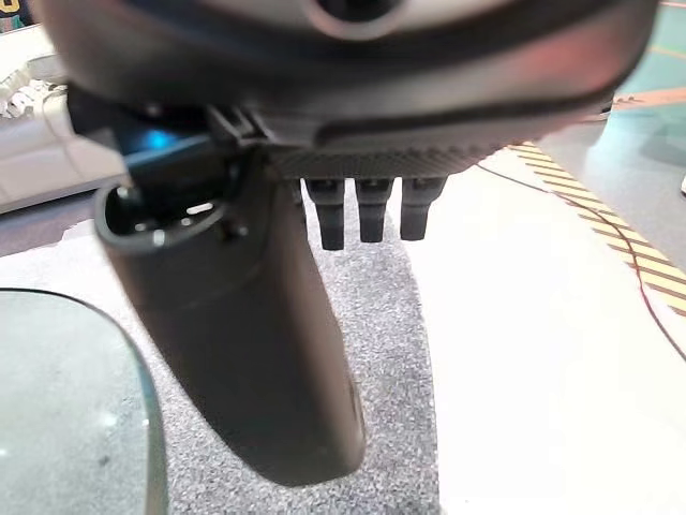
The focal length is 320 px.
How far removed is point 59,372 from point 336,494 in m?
0.34

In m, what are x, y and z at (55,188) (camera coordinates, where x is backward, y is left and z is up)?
(-1.044, 0.934, 0.260)

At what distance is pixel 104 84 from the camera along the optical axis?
0.04 metres

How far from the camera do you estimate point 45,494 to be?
0.11m

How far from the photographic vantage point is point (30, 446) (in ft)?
0.38

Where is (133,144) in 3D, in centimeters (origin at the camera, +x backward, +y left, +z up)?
(-4.5, 2.9, 1.7)

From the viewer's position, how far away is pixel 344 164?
63 mm

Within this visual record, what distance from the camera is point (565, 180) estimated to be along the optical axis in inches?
35.96

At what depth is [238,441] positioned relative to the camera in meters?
0.06

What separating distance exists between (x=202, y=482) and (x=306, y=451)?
457 mm

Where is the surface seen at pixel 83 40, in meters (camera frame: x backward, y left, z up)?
(-0.038, 0.031, 0.028)

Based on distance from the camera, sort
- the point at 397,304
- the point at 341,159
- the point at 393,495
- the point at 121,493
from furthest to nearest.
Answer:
the point at 397,304 > the point at 393,495 > the point at 121,493 > the point at 341,159

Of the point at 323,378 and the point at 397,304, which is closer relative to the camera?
the point at 323,378

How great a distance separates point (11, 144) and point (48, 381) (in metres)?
1.26

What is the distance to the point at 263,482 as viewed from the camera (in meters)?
0.40

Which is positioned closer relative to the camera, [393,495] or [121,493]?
[121,493]

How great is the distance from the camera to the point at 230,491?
0.40 meters

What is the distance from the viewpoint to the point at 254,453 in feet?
0.21

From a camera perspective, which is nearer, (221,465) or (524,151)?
(221,465)

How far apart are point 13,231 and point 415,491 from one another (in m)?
1.34

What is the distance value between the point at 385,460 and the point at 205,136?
421mm

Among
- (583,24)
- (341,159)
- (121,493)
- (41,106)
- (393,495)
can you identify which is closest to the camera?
(583,24)
